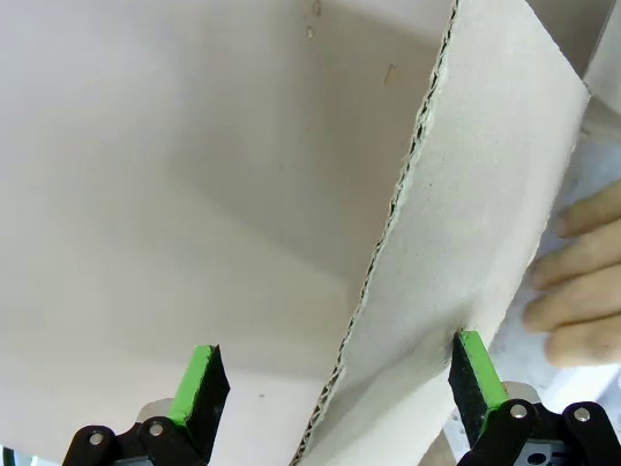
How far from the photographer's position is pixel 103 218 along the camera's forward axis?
0.235 meters

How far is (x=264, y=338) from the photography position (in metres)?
0.288

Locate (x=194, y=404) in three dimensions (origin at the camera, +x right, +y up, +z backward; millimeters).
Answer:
(-32, -48, -108)

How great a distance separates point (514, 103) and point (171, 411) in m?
0.128

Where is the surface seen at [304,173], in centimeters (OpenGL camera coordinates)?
(-0.4, 3.5, -24.8)

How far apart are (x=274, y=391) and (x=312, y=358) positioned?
0.043m

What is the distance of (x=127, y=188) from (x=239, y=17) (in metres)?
0.118

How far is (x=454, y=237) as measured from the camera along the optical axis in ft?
0.360

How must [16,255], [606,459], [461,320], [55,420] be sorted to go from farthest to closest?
[55,420], [16,255], [461,320], [606,459]

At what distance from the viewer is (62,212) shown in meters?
0.229

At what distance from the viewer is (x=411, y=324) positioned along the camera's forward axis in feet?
0.377

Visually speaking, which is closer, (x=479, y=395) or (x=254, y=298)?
(x=479, y=395)

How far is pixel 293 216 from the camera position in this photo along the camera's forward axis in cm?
25.7

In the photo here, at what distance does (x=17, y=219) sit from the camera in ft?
0.735

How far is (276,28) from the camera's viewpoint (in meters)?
0.213

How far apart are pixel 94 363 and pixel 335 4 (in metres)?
0.294

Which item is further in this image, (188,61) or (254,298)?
(254,298)

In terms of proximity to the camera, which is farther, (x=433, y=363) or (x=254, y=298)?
(x=254, y=298)

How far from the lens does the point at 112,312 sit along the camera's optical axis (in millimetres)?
260

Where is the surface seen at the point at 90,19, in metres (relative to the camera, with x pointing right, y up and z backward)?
(-0.123, 0.119, -0.190)

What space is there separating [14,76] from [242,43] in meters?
0.140

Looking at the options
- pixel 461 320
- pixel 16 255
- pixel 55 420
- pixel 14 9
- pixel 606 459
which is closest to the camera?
pixel 606 459

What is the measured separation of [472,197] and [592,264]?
99 mm
